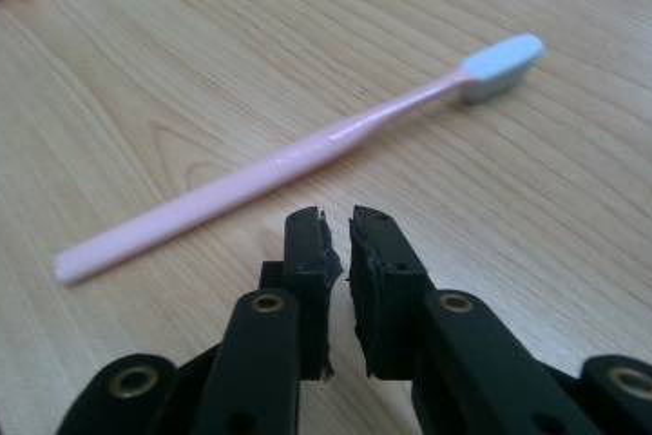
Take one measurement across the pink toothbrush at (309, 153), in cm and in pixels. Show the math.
Real size ≈ 18.9 cm
Opposite edges: (55, 269), (543, 47)
Size in pixels = √((543 − 55)² + (269 − 47)²) = 536 px
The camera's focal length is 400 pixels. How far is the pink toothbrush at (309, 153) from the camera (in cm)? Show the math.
Distance = focal length × real size / size in pixels = 400 × 18.9 / 536 = 14.1 cm
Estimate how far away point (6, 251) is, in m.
0.152
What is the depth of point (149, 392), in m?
0.053
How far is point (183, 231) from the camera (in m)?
0.143
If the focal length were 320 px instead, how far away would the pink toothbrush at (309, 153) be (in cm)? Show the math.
Distance = focal length × real size / size in pixels = 320 × 18.9 / 536 = 11.3 cm
